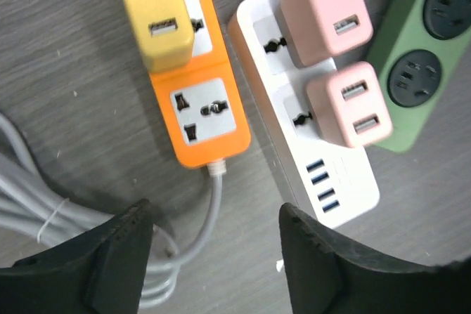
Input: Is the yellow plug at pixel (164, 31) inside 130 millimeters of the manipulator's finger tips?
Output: Yep.
